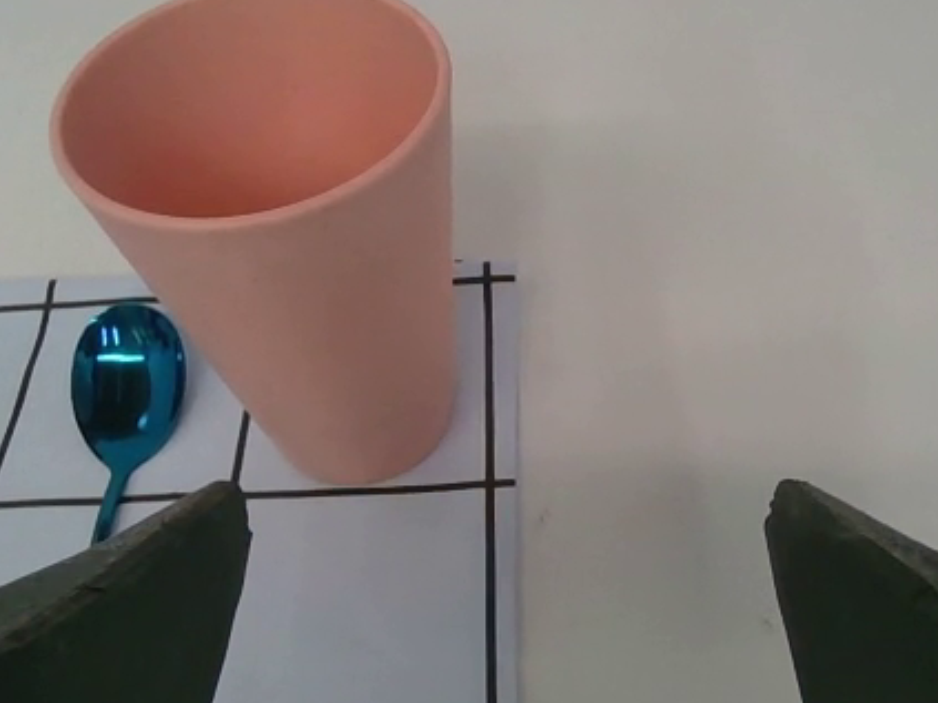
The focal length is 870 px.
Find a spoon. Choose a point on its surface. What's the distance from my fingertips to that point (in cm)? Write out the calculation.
Where the fingertips would meet: at (505, 497), depth ~ 14.9 cm
Spoon: at (127, 367), depth ~ 27.9 cm
Ahead = object depth - fingertip depth = 27.9 - 14.9 = 13.0 cm
Right of the fingertips ~ -12.4 cm
Down from the fingertips ~ -2.7 cm
Total distance = sqrt(ahead**2 + right**2 + down**2) = sqrt(13.0**2 + (-12.4)**2 + (-2.7)**2) = 18.2 cm
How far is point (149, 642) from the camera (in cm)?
10.8
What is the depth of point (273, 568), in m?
0.262
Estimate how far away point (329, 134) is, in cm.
23.6
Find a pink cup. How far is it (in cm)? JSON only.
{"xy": [251, 134], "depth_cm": 23.2}
